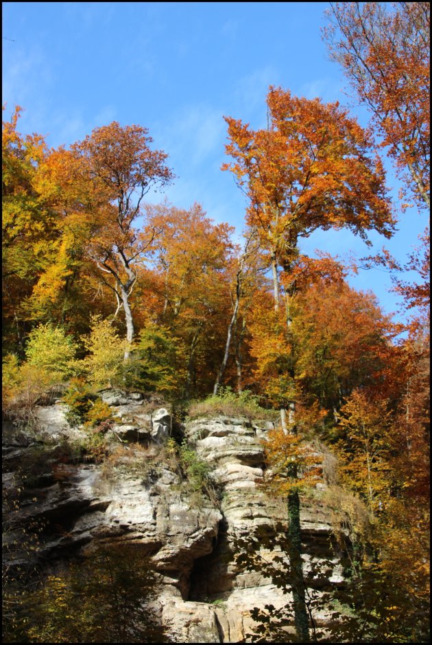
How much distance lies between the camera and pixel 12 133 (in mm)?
22859

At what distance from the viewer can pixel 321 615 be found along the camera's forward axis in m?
13.6

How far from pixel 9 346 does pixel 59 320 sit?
2.30 metres

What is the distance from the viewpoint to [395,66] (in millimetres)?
13094

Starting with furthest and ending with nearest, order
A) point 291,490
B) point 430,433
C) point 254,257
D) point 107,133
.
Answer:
point 254,257, point 107,133, point 291,490, point 430,433

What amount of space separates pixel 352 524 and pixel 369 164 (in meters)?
12.6

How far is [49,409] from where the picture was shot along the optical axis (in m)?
16.0

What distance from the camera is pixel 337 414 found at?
797 inches

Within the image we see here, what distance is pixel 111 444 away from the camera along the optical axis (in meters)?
15.3

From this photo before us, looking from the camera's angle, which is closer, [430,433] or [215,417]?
[430,433]

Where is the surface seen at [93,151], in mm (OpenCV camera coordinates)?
(-5121, -7157, 20672)

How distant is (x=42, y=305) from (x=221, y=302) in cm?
827

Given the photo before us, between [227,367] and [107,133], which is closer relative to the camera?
[107,133]

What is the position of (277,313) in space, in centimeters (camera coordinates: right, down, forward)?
(177, -25, 1423)

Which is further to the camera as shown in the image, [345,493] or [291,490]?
[345,493]

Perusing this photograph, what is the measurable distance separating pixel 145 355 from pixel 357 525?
9.46 m

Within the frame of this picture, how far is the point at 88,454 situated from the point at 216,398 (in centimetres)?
649

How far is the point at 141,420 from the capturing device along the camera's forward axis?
16.4 meters

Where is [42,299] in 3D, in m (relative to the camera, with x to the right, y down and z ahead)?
(-7.07, -0.93, 20.09)

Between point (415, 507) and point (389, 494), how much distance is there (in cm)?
402

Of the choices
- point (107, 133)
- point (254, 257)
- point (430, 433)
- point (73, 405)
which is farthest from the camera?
point (254, 257)

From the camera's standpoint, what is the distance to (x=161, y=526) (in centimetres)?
1345

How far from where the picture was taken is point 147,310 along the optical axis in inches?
909
